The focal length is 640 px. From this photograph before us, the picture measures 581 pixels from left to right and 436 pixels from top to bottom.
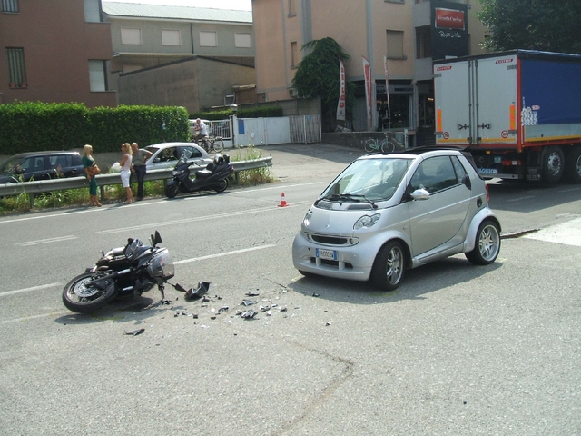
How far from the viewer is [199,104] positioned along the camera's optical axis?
1676 inches

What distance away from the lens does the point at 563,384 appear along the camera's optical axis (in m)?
4.88

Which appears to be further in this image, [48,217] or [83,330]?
[48,217]

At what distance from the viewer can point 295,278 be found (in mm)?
8617

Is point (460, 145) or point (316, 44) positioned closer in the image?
point (460, 145)

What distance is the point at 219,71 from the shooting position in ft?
143

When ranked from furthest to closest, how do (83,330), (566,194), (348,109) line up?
(348,109)
(566,194)
(83,330)

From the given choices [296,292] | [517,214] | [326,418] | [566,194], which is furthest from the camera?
[566,194]

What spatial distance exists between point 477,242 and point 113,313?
496 cm

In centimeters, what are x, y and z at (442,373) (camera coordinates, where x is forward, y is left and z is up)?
(517, -122, -125)

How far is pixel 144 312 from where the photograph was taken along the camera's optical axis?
23.9 feet

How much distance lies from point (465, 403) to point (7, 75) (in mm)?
28658

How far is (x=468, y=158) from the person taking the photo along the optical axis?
9.37 m

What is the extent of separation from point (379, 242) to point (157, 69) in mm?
39809

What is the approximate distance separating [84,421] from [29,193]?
13.9 m

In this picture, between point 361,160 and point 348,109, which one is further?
point 348,109

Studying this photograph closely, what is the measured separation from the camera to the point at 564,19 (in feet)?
96.4

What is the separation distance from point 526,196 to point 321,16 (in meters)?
25.4

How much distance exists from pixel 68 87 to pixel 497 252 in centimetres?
2551

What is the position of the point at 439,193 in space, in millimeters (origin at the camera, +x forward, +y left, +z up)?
(8641, -2011, 324)

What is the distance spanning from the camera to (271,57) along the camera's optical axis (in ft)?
139

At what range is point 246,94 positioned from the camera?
45.2 metres

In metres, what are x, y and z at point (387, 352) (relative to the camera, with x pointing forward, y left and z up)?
(5.70, -0.86, -1.20)
